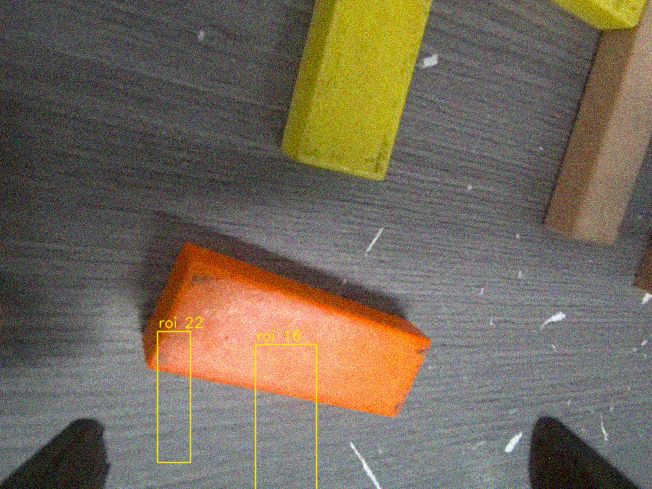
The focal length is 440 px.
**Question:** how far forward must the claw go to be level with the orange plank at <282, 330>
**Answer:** 31 mm

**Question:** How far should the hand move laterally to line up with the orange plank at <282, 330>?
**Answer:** Left: 6 mm

